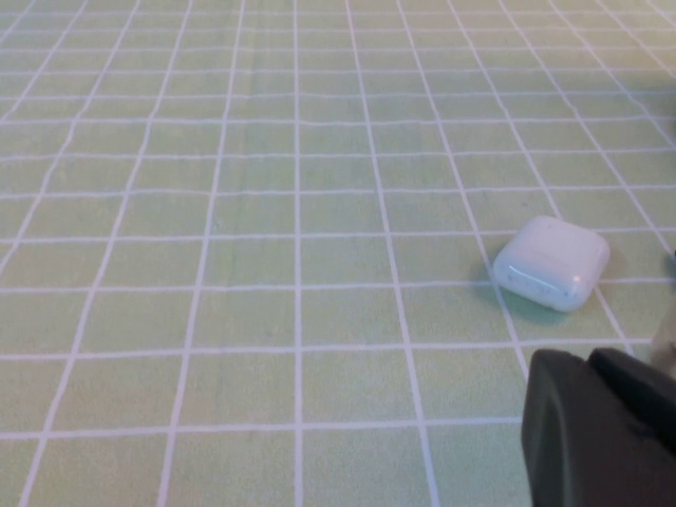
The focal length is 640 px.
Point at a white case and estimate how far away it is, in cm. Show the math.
Location: (551, 261)
Edge pixels: (508, 242), (597, 280)
Span in the image = √((597 - 508)² + (280 - 242)²) = 97 px
Physical span ≈ 4.3 cm
Depth = focal length × physical span / span in the image = 640 × 4.3 / 97 = 28.4 cm
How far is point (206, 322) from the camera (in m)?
0.291
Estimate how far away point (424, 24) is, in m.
0.549
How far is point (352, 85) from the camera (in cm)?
46.5
